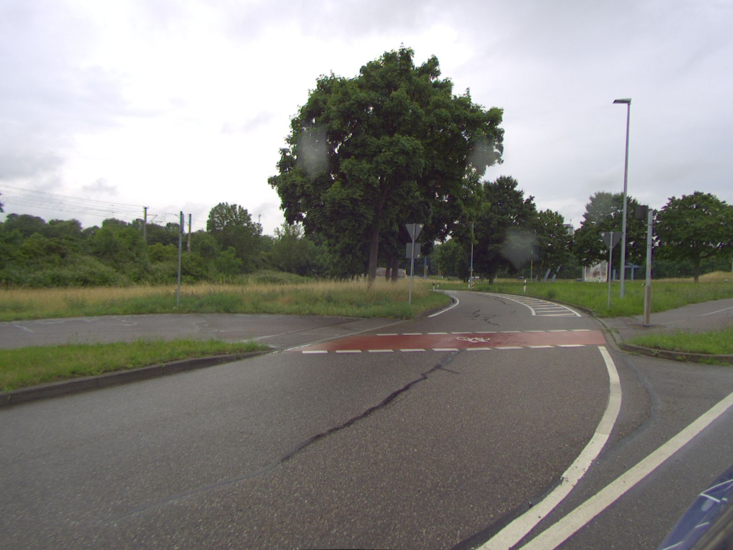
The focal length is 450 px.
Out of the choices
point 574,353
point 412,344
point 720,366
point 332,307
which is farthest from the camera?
point 332,307

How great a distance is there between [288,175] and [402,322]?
361 inches

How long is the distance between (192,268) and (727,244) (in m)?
70.6

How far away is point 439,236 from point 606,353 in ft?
90.3

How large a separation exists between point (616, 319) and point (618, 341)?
6.12m

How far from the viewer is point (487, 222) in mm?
60644

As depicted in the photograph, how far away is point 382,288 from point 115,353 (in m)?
17.3

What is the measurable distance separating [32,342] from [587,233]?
244 feet

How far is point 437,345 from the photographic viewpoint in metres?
9.69

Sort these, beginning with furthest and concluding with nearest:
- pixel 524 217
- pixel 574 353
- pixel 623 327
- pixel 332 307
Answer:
1. pixel 524 217
2. pixel 332 307
3. pixel 623 327
4. pixel 574 353

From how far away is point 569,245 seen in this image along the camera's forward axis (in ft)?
251

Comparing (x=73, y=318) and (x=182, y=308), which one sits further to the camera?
(x=182, y=308)

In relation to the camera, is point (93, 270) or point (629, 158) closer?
point (629, 158)

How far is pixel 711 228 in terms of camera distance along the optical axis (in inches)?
2438

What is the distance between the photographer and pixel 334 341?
34.4 ft

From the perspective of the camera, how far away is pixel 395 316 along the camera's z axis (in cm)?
1610

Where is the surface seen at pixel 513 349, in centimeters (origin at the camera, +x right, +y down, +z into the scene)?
(292, 143, 921)

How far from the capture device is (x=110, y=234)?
52.5 meters

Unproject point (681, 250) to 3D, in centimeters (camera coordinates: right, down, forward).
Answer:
(4460, -332, 6641)

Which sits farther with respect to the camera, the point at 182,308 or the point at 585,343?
the point at 182,308

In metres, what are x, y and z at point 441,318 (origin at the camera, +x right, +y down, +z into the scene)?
(2.64, 1.46, 16.24)

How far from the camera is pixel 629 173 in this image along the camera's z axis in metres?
19.8

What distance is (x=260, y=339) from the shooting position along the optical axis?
1025 centimetres
